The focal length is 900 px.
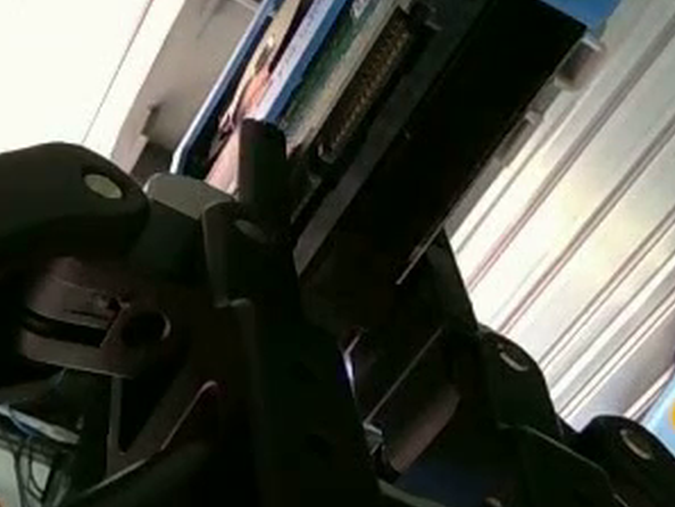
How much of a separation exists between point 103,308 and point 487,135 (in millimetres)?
63

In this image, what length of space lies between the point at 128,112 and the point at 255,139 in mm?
394

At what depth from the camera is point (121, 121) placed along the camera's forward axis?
0.529 metres

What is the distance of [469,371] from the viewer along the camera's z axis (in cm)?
12.7

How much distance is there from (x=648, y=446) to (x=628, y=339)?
20.31 inches

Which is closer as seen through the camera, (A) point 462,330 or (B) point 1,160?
(B) point 1,160

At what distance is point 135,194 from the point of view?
11.2cm

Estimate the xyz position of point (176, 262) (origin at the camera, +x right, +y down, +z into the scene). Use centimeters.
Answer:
(-2.0, 0.1, 11.2)

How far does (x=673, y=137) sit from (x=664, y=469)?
1.518 ft

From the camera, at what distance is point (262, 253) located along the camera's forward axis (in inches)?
4.52

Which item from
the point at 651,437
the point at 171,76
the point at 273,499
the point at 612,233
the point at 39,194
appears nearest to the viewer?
the point at 273,499

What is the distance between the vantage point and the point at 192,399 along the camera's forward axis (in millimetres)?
100

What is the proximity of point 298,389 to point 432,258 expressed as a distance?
0.192 feet

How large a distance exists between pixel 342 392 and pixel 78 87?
18.24 inches

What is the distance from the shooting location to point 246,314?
3.89 inches

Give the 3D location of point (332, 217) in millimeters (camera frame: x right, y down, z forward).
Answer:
(-1, -6, 141)

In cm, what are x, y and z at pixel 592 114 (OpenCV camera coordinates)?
(14.7, -8.0, 53.8)

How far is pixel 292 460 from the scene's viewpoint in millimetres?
82

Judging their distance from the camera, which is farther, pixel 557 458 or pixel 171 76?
pixel 171 76

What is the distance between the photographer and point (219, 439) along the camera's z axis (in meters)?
0.089

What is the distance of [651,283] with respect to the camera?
1.955 ft

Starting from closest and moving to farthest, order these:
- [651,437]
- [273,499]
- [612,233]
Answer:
[273,499] → [651,437] → [612,233]
